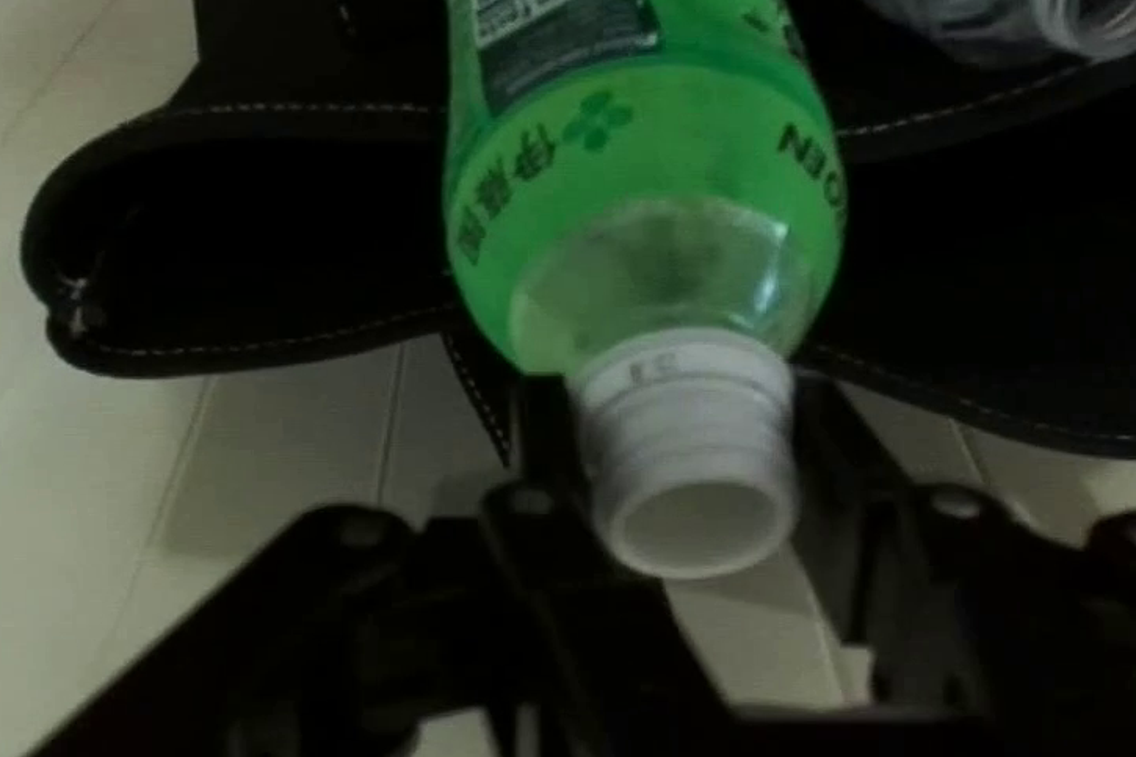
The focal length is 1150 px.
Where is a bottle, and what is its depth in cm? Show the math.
Pixel: (649, 123)
Edge pixels: (444, 174), (841, 164)
Size in pixels = √((841 - 444)² + (174 - 164)²) = 397 px
Physical size ≈ 6.2 cm
Depth = focal length · physical size / size in pixels = 1150 · 6.2 / 397 = 18.0 cm
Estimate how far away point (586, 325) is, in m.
0.17
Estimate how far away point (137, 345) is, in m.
0.31
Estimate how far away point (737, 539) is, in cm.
15.0
